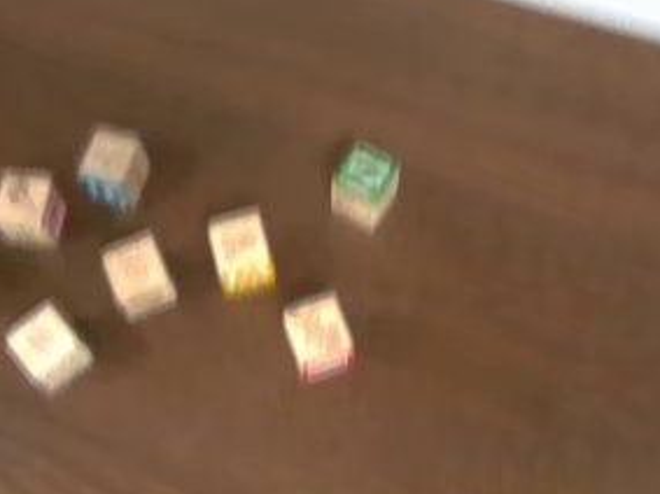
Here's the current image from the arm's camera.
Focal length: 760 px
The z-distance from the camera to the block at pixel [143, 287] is 16.3 in.
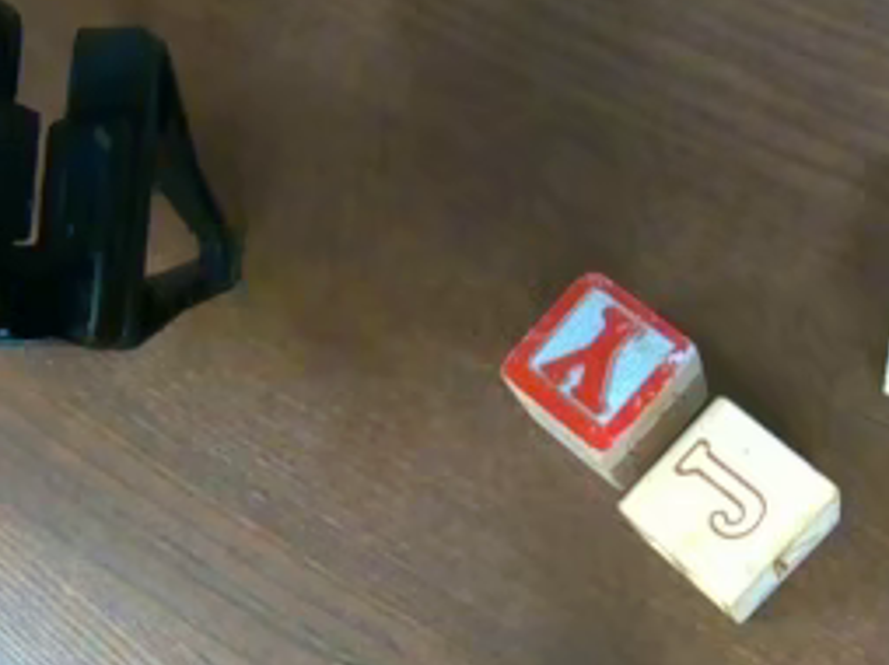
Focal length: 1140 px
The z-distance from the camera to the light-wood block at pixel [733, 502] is 8.6 in.
